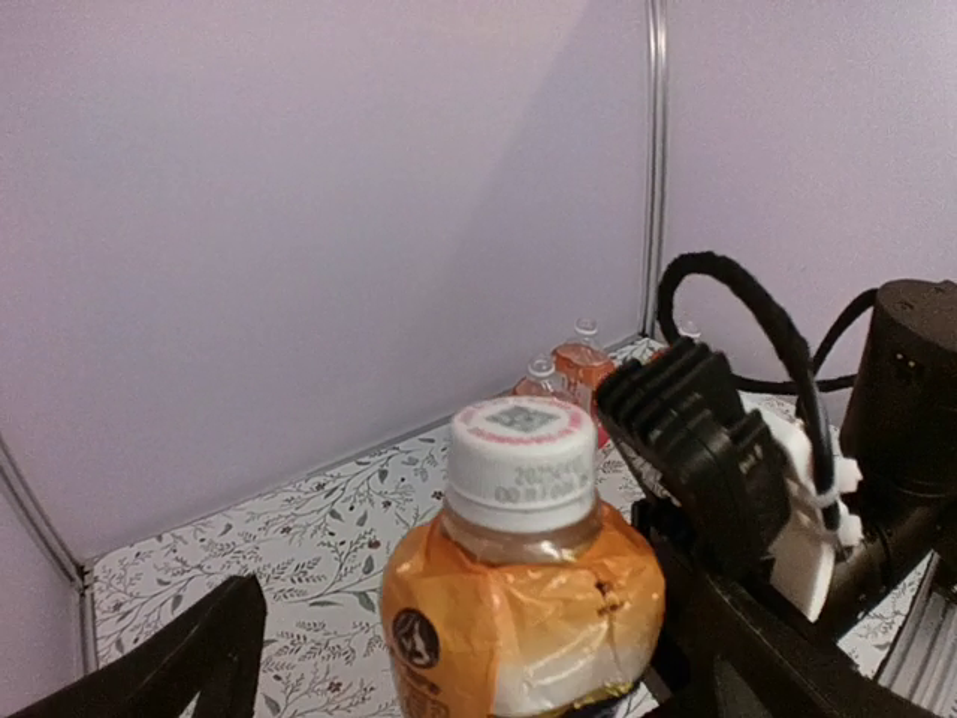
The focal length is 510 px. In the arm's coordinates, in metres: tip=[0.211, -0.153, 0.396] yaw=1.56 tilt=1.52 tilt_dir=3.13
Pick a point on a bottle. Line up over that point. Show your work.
Bottle: pixel (524, 602)
Where the gripper would land: (475, 610)
Error right in the picture: about 0.009 m
Error up in the picture: about -0.003 m
Picture right, in the arm's axes = (cos(yaw), sin(yaw)) = (cos(1.56), sin(1.56)) = (0.011, 1.000)
Picture up, in the arm's axes = (-sin(yaw), cos(yaw)) = (-1.000, 0.011)
Move = error right * picture right + error up * picture up = 0.009 * (0.011, 1.000) + (-0.003) * (-1.000, 0.011) = (0.003, 0.009) m
New position = tip + move = (0.211, -0.153) + (0.003, 0.009) = (0.214, -0.144) m
Length of the move = sqrt(0.003^2 + 0.009^2) = 0.009 m
Lined up already (within 0.02 m)? 0.009 < 0.02, so yes
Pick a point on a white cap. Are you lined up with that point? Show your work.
White cap: pixel (524, 449)
Where the gripper would land: (475, 610)
Error right in the picture: about 0.010 m
Error up in the picture: about 0.013 m
Picture right, in the arm's axes = (cos(yaw), sin(yaw)) = (cos(1.56), sin(1.56)) = (0.011, 1.000)
Picture up, in the arm's axes = (-sin(yaw), cos(yaw)) = (-1.000, 0.011)
Move = error right * picture right + error up * picture up = 0.010 * (0.011, 1.000) + 0.013 * (-1.000, 0.011) = (-0.013, 0.010) m
New position = tip + move = (0.211, -0.153) + (-0.013, 0.010) = (0.198, -0.143) m
Length of the move = sqrt((-0.013)^2 + 0.010^2) = 0.016 m
Lined up (within 0.02 m)? 0.016 < 0.02, so yes
